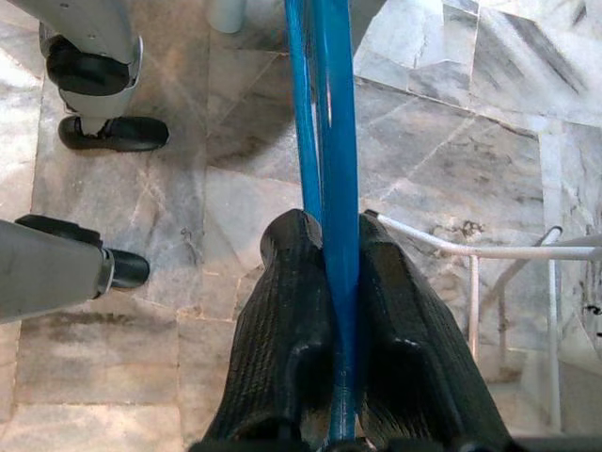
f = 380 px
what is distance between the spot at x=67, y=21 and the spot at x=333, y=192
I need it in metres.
About 0.394 m apart.

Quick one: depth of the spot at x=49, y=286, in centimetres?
That's 31.3 cm.

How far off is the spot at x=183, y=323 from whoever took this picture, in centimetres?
Depth: 74.8 cm.

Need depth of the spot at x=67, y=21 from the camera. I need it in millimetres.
That's 344 mm.

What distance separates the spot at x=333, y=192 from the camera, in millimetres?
I'd say 65 mm.

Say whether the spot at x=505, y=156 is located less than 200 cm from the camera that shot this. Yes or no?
Yes

